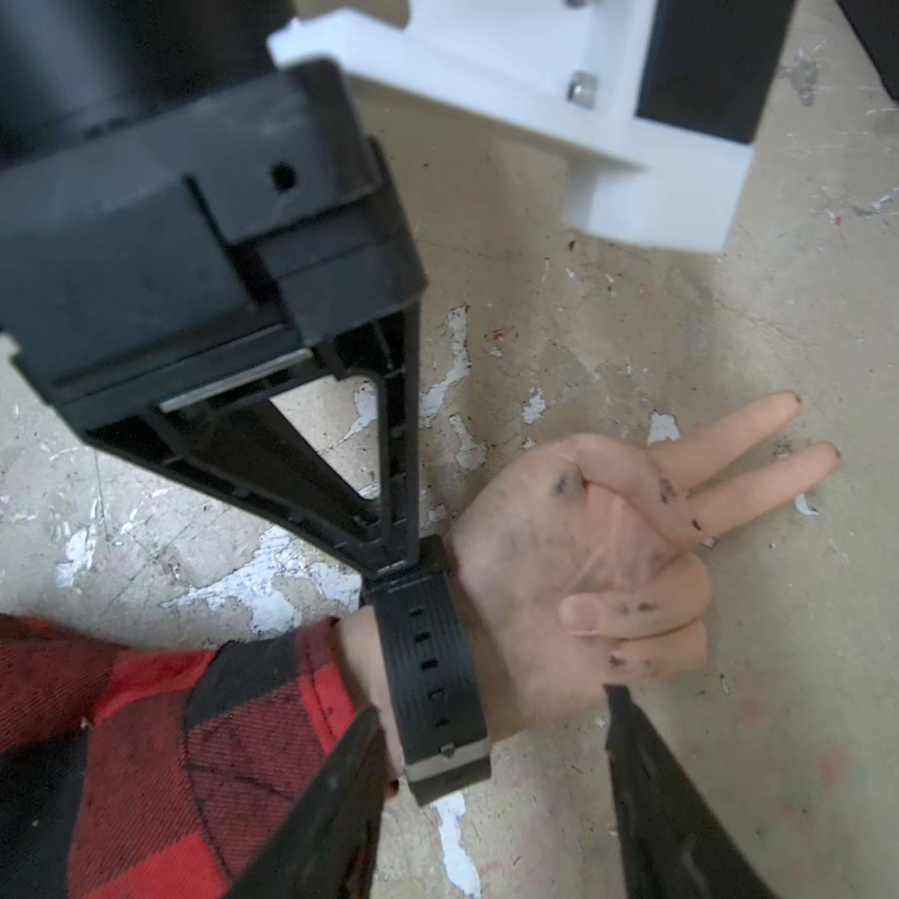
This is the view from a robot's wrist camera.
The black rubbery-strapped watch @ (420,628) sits 13 centimeters from the camera.
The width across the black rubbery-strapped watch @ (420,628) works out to 2 centimeters.
